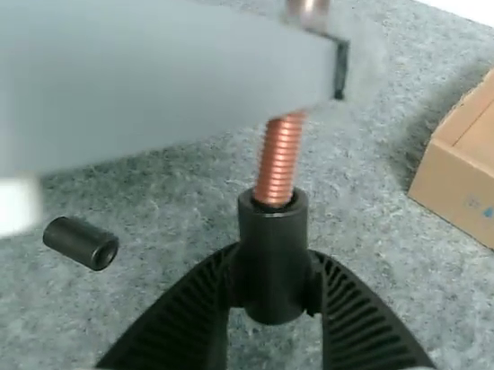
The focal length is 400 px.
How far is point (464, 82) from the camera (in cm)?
35.1
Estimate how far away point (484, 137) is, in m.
0.301
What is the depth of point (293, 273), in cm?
10.0
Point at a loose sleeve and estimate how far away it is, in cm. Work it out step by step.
Position in the image: (82, 242)
Endpoints: (72, 258), (90, 223)
Apparent span = √((90 − 72)² + (258 − 223)²) = 39 px
Real span ≈ 2.0 cm
Depth = focal length × real span ÷ apparent span = 400 × 2.0 ÷ 39 = 20.5 cm
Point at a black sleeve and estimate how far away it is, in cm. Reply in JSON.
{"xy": [271, 260], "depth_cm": 9.5}
